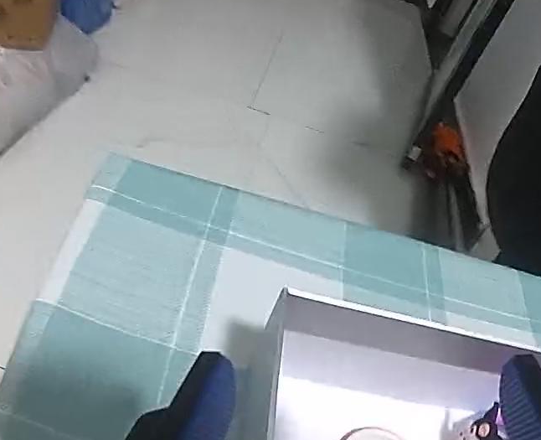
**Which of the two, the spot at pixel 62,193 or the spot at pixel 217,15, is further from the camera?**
the spot at pixel 217,15

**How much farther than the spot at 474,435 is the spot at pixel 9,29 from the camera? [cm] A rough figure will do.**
64 centimeters

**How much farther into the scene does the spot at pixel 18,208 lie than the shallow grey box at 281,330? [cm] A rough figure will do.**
61 centimeters

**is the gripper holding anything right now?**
it doesn't look like it's gripping anything, though the tips run off the bottom of the view.

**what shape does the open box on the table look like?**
it looks rectangular with straight sides and a sharp corner.

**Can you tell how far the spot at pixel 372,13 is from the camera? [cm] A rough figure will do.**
200 centimeters

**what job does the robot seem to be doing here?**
probably picking up or placing small items in a box

